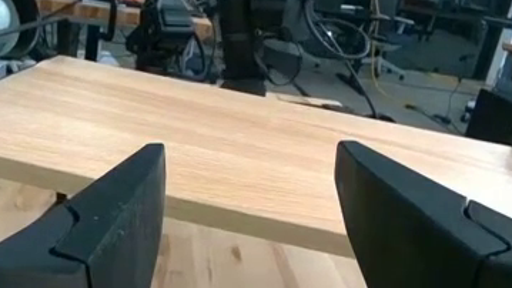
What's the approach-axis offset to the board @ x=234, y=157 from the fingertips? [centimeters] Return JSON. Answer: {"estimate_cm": 14.6}
